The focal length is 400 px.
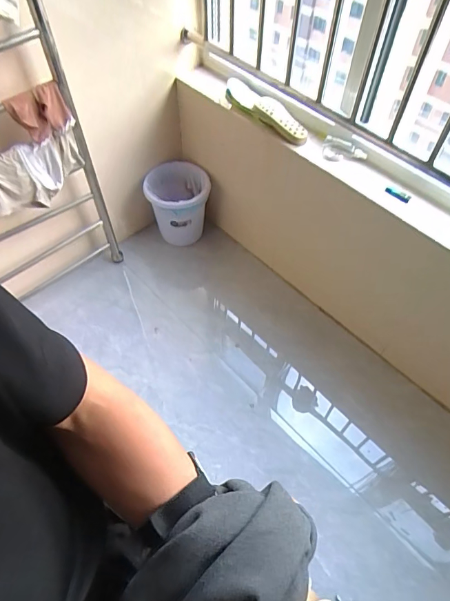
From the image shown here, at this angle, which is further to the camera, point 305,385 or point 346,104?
point 305,385

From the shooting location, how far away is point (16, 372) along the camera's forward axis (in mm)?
249

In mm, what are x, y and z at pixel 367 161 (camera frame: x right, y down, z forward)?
(429, -409, 1262)

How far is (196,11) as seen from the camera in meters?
1.544

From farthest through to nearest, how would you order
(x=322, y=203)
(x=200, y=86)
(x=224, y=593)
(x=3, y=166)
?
(x=200, y=86), (x=322, y=203), (x=3, y=166), (x=224, y=593)

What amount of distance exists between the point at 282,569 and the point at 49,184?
4.425 feet

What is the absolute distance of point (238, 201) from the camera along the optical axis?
5.755 ft

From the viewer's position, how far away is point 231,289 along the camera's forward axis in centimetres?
183.5

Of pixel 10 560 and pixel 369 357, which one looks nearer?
pixel 10 560

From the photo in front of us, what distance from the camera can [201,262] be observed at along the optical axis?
1.863 metres

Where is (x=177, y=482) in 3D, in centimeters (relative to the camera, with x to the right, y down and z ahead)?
(-4.0, 15.3, 31.5)

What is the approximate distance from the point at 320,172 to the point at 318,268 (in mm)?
415

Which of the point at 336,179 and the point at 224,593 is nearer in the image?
the point at 224,593

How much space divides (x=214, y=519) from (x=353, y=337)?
140.7 centimetres

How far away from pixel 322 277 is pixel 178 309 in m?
0.615

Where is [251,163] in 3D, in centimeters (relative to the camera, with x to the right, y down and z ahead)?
(9.7, -49.8, 156.3)

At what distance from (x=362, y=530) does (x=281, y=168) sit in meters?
1.214

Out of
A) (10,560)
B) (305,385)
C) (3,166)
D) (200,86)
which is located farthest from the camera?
(305,385)

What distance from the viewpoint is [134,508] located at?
1.009 ft

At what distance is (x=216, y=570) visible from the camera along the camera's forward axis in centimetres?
26.7

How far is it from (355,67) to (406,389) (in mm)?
1076

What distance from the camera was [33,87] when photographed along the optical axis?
1185mm

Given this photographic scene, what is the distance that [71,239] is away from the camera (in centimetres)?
162.1
